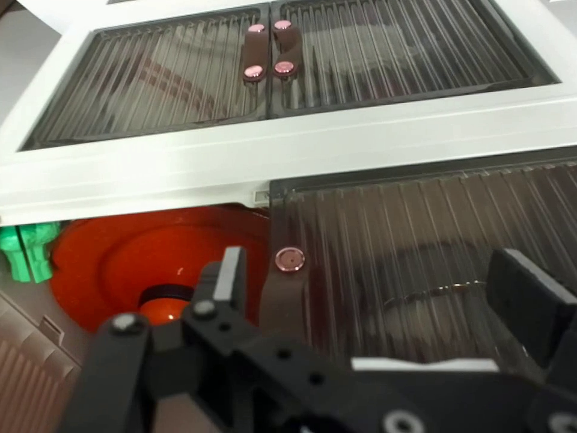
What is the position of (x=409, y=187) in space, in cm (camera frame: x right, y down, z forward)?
(7.1, -1.7, 25.9)

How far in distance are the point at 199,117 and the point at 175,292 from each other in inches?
6.84

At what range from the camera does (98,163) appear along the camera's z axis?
30.5 cm

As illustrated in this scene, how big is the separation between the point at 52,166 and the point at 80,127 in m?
0.05

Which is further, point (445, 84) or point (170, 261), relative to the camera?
point (170, 261)

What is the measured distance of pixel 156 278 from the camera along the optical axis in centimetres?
40.5

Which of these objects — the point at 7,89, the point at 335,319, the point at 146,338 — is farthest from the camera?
the point at 7,89

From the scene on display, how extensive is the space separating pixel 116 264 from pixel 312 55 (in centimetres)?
24.8

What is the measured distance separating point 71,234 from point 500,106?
329 millimetres

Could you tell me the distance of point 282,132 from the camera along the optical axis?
0.30m

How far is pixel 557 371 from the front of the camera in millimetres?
87

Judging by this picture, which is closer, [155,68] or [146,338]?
[146,338]

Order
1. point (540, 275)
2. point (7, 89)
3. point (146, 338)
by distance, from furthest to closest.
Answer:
point (7, 89)
point (540, 275)
point (146, 338)

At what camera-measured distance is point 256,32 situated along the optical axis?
0.40m

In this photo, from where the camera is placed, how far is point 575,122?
26.7cm

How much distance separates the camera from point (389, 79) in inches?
13.12

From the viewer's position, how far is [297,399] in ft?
0.26

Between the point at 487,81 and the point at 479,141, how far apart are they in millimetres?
70

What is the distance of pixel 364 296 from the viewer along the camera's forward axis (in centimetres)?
22.2

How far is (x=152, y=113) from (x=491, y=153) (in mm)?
247

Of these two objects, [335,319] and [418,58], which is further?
[418,58]

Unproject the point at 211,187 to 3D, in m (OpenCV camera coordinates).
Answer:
(-0.049, -0.018, 0.279)

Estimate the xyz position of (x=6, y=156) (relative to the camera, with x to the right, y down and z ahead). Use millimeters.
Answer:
(-208, -44, 322)
